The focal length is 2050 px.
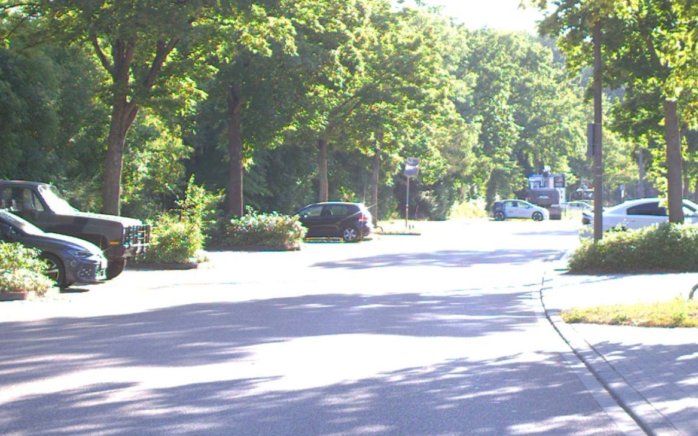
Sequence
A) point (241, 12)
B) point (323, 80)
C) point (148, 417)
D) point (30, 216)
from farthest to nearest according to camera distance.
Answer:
point (323, 80) → point (241, 12) → point (30, 216) → point (148, 417)

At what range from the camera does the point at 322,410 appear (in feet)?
45.9

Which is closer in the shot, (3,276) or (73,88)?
(3,276)

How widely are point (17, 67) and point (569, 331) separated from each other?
112 feet

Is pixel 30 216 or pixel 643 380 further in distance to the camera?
pixel 30 216

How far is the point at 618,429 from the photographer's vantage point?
42.7ft

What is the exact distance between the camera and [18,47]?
5534 cm

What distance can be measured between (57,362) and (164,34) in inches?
1341

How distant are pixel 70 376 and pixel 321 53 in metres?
44.8

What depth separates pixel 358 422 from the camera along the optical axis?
13186mm

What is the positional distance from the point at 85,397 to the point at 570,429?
368 cm

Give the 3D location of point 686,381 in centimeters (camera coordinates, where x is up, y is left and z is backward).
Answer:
(-127, -264, -1598)

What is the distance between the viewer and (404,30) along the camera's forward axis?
7979 centimetres

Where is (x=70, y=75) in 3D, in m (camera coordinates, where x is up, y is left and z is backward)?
(3.85, 7.55, -55.86)

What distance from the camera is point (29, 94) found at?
178 ft

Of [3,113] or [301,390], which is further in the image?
[3,113]

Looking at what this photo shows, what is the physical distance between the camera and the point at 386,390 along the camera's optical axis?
1542cm

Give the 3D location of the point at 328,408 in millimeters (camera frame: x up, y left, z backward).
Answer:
(-1288, 143, -14002)

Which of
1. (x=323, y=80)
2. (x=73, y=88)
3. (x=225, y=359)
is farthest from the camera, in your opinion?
(x=323, y=80)

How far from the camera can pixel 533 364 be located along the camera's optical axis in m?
17.8

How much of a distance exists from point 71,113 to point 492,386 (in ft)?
135

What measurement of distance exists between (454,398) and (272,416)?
1.90m

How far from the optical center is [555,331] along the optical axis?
22.4 m
